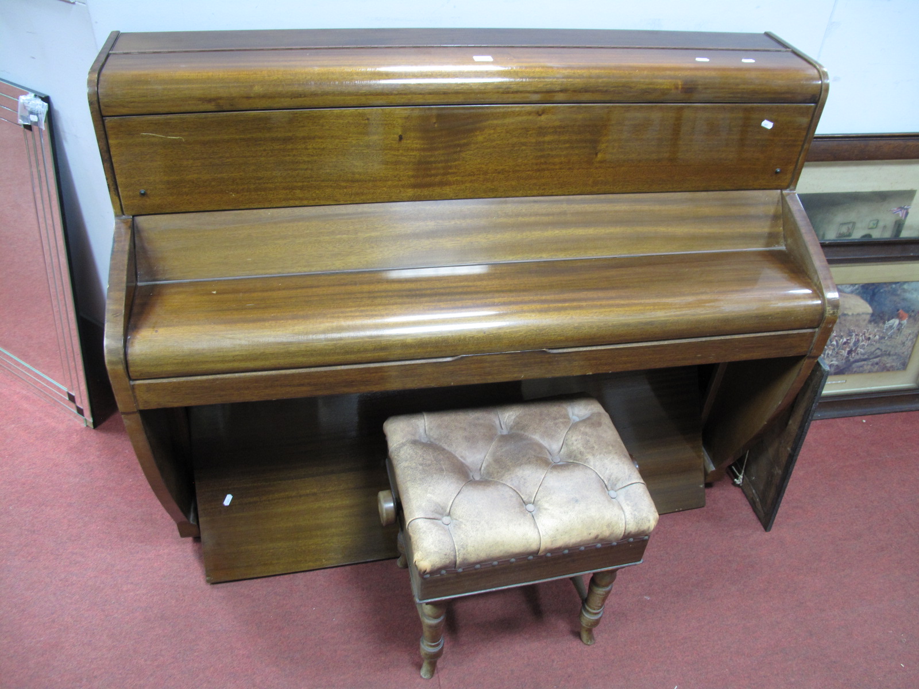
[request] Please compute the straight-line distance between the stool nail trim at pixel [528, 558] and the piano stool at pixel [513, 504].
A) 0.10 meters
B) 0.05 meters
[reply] A) 0.10 meters
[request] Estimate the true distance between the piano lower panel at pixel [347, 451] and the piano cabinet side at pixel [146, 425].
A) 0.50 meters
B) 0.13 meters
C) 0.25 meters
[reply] A) 0.50 meters
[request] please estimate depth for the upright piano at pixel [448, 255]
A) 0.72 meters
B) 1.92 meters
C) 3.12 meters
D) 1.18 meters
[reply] B) 1.92 meters
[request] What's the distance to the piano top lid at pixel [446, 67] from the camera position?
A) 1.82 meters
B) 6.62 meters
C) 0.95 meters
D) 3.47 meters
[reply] A) 1.82 meters
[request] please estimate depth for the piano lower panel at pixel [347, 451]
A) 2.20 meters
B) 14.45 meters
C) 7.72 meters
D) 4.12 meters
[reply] A) 2.20 meters
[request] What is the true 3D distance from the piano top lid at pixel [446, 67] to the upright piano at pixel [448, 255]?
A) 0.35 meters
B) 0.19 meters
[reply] A) 0.35 meters
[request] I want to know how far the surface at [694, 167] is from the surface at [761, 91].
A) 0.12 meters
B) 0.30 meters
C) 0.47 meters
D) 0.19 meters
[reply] D) 0.19 meters
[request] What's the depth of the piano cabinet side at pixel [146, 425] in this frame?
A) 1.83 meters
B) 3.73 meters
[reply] A) 1.83 meters
